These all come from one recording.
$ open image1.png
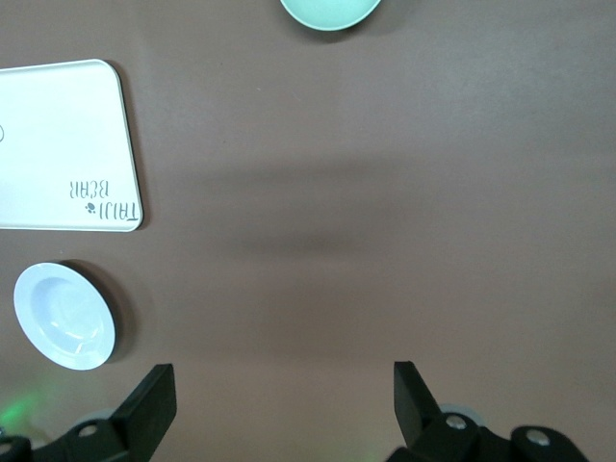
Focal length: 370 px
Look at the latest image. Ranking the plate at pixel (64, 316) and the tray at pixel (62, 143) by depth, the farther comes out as the plate.
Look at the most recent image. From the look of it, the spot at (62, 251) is 27 inches from the camera.
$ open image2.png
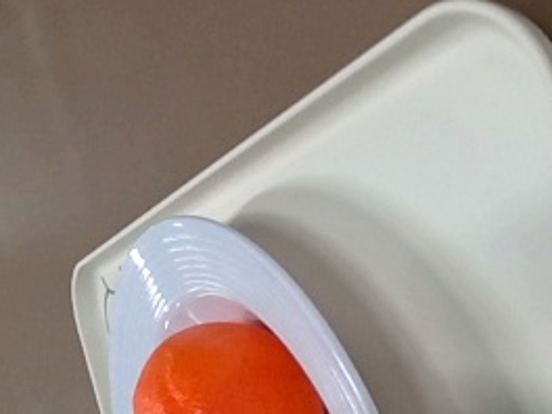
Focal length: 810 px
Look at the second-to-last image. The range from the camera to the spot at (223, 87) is 21 inches.
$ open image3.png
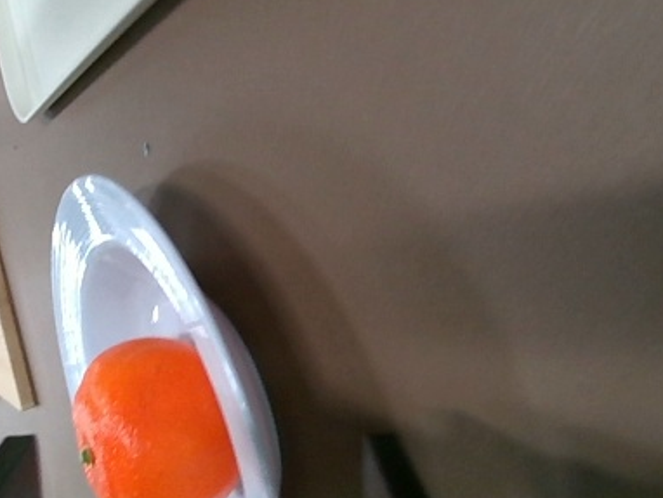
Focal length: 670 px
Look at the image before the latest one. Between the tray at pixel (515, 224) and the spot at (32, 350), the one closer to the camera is the tray at pixel (515, 224).
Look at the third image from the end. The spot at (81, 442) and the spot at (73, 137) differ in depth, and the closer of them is the spot at (81, 442).
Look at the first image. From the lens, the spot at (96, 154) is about 24 inches away.
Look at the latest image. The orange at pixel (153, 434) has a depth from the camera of 9 inches.
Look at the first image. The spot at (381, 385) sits 23 inches from the camera.
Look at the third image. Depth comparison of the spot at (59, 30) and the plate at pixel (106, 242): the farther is the spot at (59, 30).
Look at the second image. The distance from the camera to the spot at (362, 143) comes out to 10 inches.
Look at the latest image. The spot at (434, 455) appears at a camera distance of 7 inches.
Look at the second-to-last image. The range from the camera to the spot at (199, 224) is 12 inches.
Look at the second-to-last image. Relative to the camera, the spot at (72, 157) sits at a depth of 20 inches.
